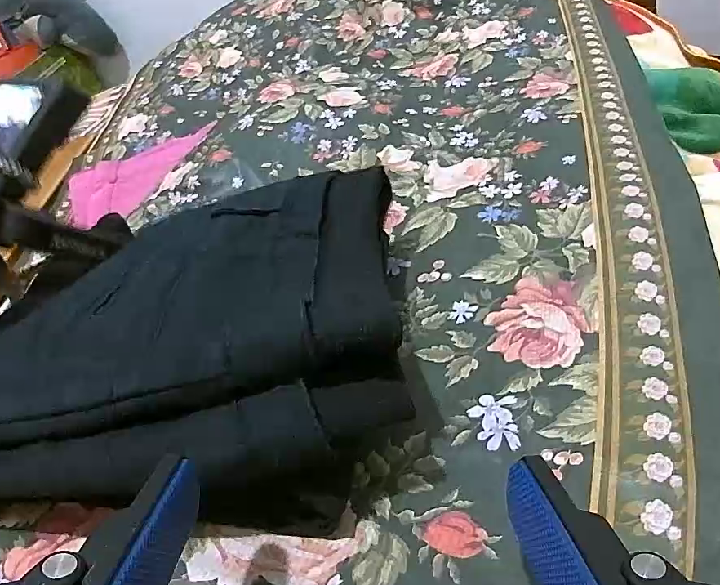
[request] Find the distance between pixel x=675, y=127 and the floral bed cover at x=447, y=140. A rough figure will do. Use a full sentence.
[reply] The real-world distance between pixel x=675, y=127 and the floral bed cover at x=447, y=140 is approximately 7 inches.
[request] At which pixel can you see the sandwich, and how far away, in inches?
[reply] I'd need a view that shows the sandwich, and this one doesn't.
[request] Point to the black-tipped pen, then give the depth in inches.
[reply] I don't see a black-tipped pen.
